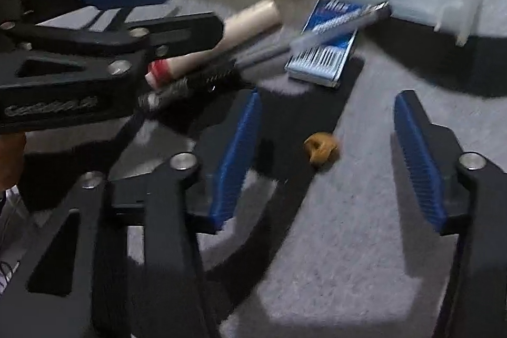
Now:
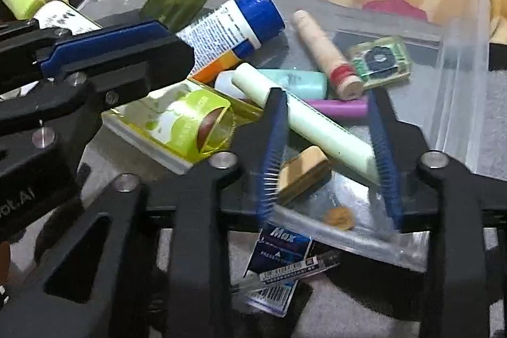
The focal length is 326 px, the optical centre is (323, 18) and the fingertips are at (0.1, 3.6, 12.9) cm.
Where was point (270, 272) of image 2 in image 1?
[326, 22]
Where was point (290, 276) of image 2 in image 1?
[344, 23]
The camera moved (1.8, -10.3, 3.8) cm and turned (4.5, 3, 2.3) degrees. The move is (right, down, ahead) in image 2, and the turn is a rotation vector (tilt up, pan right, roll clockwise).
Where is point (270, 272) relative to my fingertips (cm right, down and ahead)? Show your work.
Match in image 1: (326, 22)
Lens distortion: too large to triangulate
Depth by eye ≈ 11.9 cm
Right of the camera ≈ -2.5 cm
Down from the camera ≈ 12.1 cm
From the fingertips = (right, down, depth) - fingertips = (-2.5, 12.1, 11.9) - (0.1, 3.6, 12.9) = (-2.6, 8.5, -1.0) cm
Between the fingers? no
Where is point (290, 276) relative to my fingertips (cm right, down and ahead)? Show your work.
Match in image 1: (344, 23)
Lens distortion: too large to triangulate
Depth by eye ≈ 11.7 cm
Right of the camera ≈ -1.5 cm
Down from the camera ≈ 12.1 cm
From the fingertips = (right, down, depth) - fingertips = (-1.5, 12.1, 11.7) - (0.1, 3.6, 12.9) = (-1.6, 8.5, -1.2) cm
Between the fingers? no
